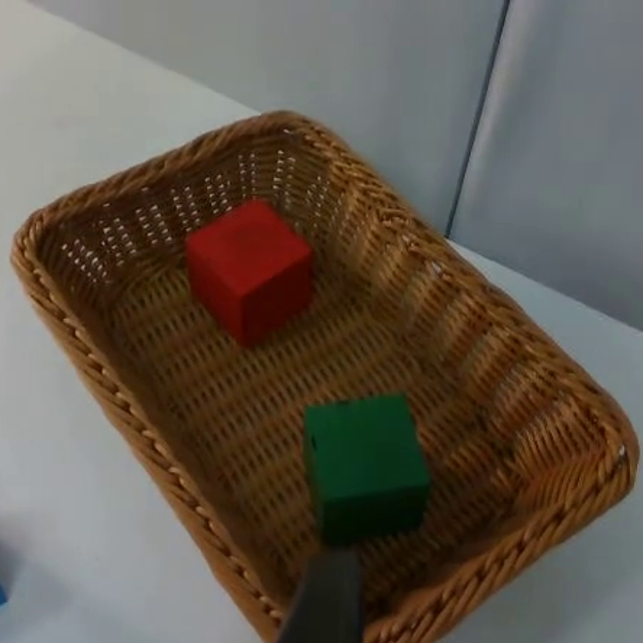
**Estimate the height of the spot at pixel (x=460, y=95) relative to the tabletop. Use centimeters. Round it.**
8

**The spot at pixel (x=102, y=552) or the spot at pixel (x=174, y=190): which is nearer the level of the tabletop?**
spot at pixel (x=102, y=552)

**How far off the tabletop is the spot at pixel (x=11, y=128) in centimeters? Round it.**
0

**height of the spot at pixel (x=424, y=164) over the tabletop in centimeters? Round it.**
2

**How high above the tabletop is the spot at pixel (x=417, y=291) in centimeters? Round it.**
4

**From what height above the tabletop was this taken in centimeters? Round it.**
42

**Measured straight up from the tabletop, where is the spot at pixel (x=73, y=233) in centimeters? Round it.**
5

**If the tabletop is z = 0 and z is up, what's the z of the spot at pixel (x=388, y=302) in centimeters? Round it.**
2

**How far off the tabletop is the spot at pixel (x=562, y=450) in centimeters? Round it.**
4

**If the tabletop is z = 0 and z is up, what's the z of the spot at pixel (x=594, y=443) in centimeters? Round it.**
6

